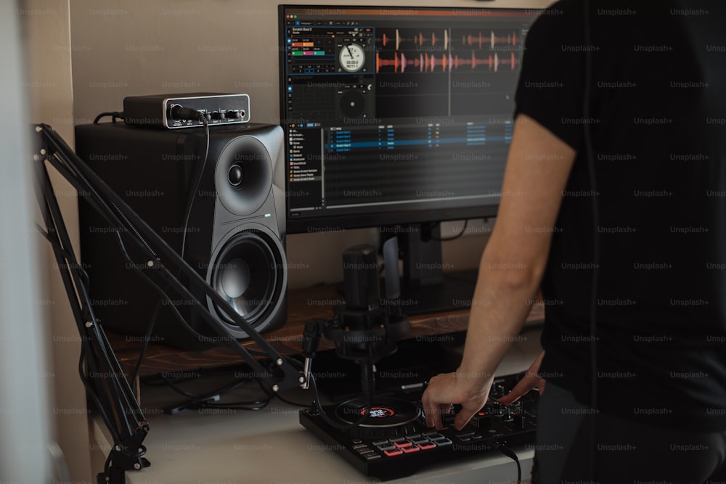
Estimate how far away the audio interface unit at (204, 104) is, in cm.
131.6
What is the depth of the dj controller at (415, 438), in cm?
122.3
